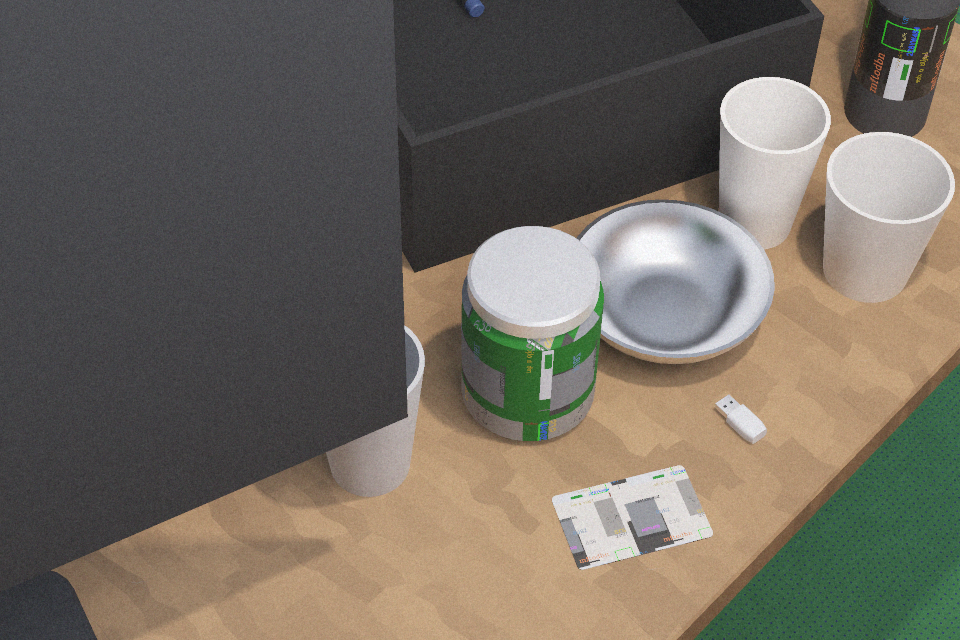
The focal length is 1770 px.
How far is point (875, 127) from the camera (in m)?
1.270
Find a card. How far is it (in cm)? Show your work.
Position in the image: (631, 517)
Edges: (565, 533), (697, 500)
Size in pixels = √((697 - 565)² + (533 - 500)²) = 136 px
Physical size ≈ 8.4 cm
Depth = focal length × physical size / size in pixels = 1770 × 8.4 / 136 = 109.3 cm
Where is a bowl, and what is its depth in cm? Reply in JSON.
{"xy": [678, 280], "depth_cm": 118.5}
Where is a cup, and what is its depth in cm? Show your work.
Position in the image: (764, 174)
Edges: (735, 220), (789, 80)
Size in pixels = √((789 - 735)² + (220 - 80)²) = 150 px
Physical size ≈ 9.9 cm
Depth = focal length × physical size / size in pixels = 1770 × 9.9 / 150 = 116.8 cm
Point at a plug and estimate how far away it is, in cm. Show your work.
Position in the image: (741, 419)
Edges: (722, 399), (761, 438)
Size in pixels = √((761 - 722)² + (438 - 399)²) = 55 px
Physical size ≈ 3.6 cm
Depth = focal length × physical size / size in pixels = 1770 × 3.6 / 55 = 115.9 cm
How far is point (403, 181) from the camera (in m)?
1.143
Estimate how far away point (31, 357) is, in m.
0.773
